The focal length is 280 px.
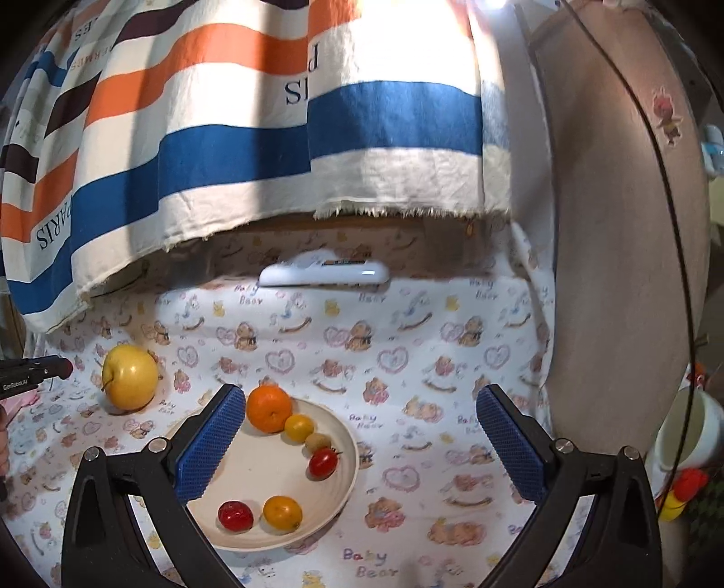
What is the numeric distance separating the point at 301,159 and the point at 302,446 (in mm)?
319

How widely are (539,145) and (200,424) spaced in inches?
16.24

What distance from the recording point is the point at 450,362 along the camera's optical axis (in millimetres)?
309

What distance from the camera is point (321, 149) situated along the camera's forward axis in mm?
217

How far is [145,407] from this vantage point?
0.278 metres

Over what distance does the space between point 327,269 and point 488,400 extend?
0.215 meters

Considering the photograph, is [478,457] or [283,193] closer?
[478,457]

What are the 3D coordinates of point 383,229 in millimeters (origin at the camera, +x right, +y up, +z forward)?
(32, 112, 402)

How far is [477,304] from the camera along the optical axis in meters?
0.299

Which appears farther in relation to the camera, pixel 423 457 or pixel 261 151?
pixel 261 151

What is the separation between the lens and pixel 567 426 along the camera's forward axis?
233 millimetres

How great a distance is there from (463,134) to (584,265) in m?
0.183

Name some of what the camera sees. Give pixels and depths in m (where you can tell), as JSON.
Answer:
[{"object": "plate", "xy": [345, 474], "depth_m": 0.203}, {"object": "cup", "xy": [690, 434]}]

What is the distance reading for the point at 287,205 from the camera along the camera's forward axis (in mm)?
314

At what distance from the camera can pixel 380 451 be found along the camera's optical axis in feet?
0.802

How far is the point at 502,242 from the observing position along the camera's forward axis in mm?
335

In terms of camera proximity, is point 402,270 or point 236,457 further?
point 402,270

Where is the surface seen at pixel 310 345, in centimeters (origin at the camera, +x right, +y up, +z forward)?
(-5.8, -4.5, 30.6)
